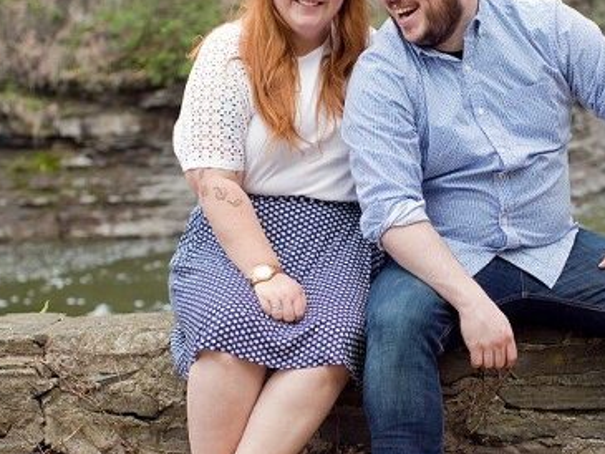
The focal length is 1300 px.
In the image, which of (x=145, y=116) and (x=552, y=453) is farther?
(x=145, y=116)

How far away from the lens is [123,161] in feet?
42.9

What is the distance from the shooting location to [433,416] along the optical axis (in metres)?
3.14

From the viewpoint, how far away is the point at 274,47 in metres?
3.43

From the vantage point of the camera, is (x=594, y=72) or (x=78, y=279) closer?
(x=594, y=72)

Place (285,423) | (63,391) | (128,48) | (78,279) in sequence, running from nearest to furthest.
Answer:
(285,423), (63,391), (78,279), (128,48)

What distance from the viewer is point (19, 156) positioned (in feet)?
43.0

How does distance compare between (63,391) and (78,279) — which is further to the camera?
(78,279)

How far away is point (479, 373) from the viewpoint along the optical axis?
145 inches

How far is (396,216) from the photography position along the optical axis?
3.19m

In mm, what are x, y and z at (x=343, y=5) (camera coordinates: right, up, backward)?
(113, 601, -3533)

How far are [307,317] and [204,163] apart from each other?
18.8 inches

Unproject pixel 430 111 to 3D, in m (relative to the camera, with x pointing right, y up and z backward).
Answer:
(0.33, 0.30, -3.34)

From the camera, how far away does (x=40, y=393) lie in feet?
12.7

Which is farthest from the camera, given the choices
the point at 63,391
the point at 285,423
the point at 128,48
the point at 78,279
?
the point at 128,48

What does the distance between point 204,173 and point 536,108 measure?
886mm

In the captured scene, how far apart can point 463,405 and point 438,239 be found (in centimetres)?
70

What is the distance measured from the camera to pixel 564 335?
3615 millimetres

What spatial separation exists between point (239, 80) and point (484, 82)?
25.1 inches

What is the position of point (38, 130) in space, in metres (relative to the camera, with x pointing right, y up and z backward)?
(-2.57, 0.95, -13.03)

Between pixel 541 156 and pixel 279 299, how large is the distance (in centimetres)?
79

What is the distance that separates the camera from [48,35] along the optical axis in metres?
13.9

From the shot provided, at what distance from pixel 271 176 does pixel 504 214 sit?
63cm
